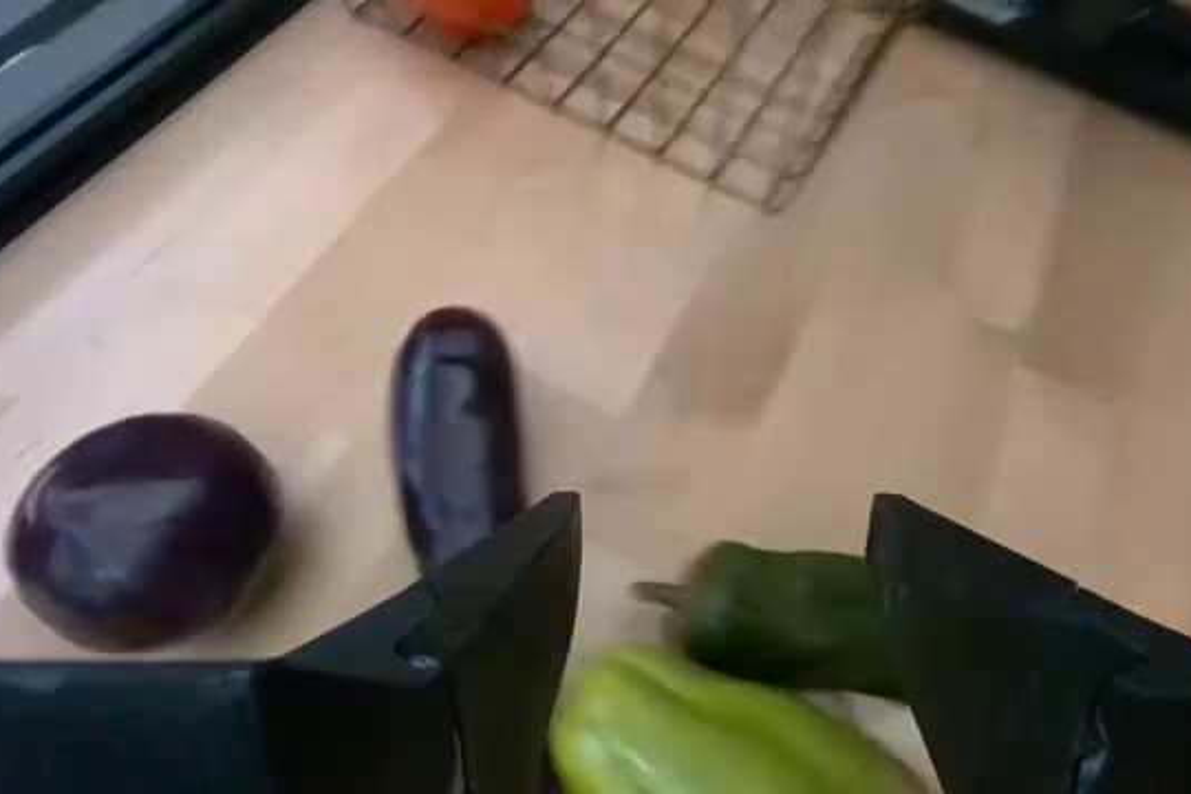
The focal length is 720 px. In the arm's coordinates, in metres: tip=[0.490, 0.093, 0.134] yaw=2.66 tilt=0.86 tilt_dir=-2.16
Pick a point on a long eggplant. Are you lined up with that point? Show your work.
Long eggplant: at (455, 424)
Where the gripper would land, going straight down: (649, 655)
Error right in the image ≈ -0.064 m
Error up in the image ≈ 0.068 m
Image right, in the arm's axes = (cos(yaw), sin(yaw)) = (cos(2.66), sin(2.66)) = (-0.886, 0.463)
Image up, in the arm's axes = (-sin(yaw), cos(yaw)) = (-0.463, -0.886)
Move = error right × image right + error up × image up = -0.064 × (-0.886, 0.463) + 0.068 × (-0.463, -0.886) = (0.025, -0.090) m
New position = tip + move = (0.490, 0.093) + (0.025, -0.090) = (0.515, 0.003) m
Length of the move = √(0.025² + (-0.090)²) = 0.093 m
Lined up (within 0.02 m)? 0.093 ≥ 0.02, so no
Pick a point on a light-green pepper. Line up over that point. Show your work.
Light-green pepper: at (689, 739)
Where the gripper would land, going straight down: (649, 655)
Error right in the image ≈ 0.010 m
Error up in the image ≈ -0.023 m
Image right, in the arm's axes = (cos(yaw), sin(yaw)) = (cos(2.66), sin(2.66)) = (-0.886, 0.463)
Image up, in the arm's axes = (-sin(yaw), cos(yaw)) = (-0.463, -0.886)
Move = error right × image right + error up × image up = 0.010 × (-0.886, 0.463) + (-0.023) × (-0.463, -0.886) = (0.002, 0.025) m
New position = tip + move = (0.490, 0.093) + (0.002, 0.025) = (0.492, 0.118) m
Length of the move = √(0.002² + 0.025²) = 0.025 m
Lined up to begin with (within 0.02 m)? 0.025 ≥ 0.02, so no
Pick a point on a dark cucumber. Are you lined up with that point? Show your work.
Dark cucumber: at (784, 614)
Where the gripper would land, going straight down: (649, 655)
Error right in the image ≈ 0.041 m
Error up in the image ≈ 0.014 m
Image right, in the arm's axes = (cos(yaw), sin(yaw)) = (cos(2.66), sin(2.66)) = (-0.886, 0.463)
Image up, in the arm's axes = (-sin(yaw), cos(yaw)) = (-0.463, -0.886)
Move = error right × image right + error up × image up = 0.041 × (-0.886, 0.463) + 0.014 × (-0.463, -0.886) = (-0.043, 0.007) m
New position = tip + move = (0.490, 0.093) + (-0.043, 0.007) = (0.447, 0.100) m
Length of the move = √((-0.043)² + 0.007²) = 0.044 m
Lined up (within 0.02 m)? 0.044 ≥ 0.02, so no
